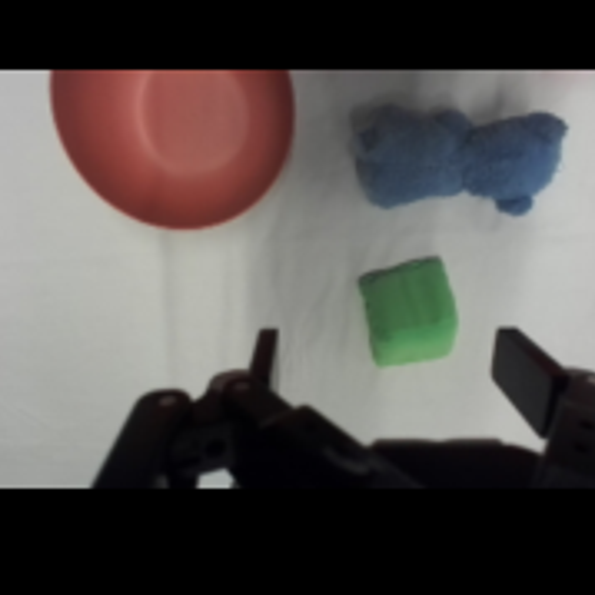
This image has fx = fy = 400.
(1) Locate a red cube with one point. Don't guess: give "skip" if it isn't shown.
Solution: skip
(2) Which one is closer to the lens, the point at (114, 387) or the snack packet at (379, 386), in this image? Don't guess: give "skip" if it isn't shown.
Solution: skip
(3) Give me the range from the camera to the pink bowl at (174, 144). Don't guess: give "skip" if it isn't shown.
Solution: 357 mm
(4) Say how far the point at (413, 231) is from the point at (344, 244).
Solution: 68 mm
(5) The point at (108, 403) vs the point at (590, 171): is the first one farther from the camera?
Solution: yes
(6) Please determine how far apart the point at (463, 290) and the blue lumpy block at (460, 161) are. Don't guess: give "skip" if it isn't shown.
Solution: 144 mm
